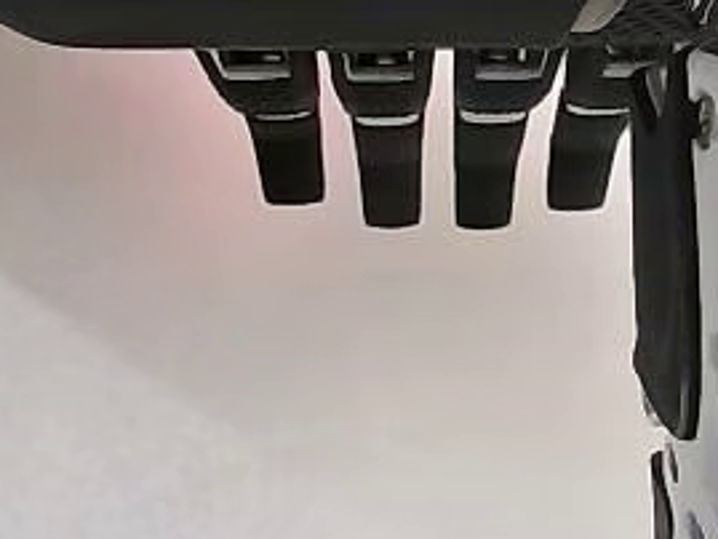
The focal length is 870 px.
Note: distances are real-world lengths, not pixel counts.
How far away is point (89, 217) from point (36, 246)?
0.060 m

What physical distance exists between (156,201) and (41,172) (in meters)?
0.102

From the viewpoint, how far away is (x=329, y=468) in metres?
0.776

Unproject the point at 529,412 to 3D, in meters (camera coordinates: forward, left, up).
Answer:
(0.933, -0.187, -0.157)

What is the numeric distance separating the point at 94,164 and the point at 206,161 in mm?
116

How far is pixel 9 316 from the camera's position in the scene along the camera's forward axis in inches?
28.43

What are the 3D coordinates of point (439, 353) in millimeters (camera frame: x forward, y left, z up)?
(919, -86, -90)

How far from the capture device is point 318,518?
74.3cm

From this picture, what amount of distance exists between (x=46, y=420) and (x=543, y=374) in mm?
531

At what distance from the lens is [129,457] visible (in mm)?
699

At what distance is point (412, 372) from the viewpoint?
2.913 ft

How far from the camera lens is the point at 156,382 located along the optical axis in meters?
0.747

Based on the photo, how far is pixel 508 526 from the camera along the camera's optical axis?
83.0cm

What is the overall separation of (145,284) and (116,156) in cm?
14.9

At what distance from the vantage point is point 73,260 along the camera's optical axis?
78.0 cm

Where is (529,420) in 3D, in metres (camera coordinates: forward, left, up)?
(0.925, -0.185, -0.164)

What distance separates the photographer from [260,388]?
793mm
